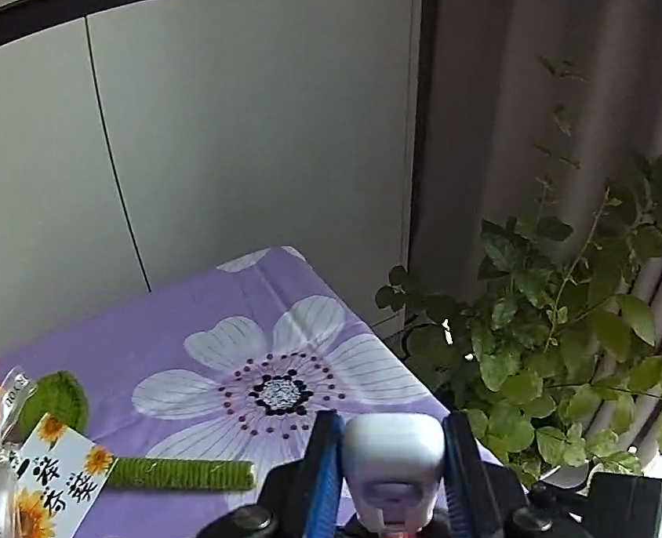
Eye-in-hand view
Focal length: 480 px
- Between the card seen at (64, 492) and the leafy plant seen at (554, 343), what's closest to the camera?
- The card is closer.
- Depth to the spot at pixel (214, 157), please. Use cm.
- Somewhere near 72.4 cm.
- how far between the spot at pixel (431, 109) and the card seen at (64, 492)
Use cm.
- Roughly 87.9 cm.
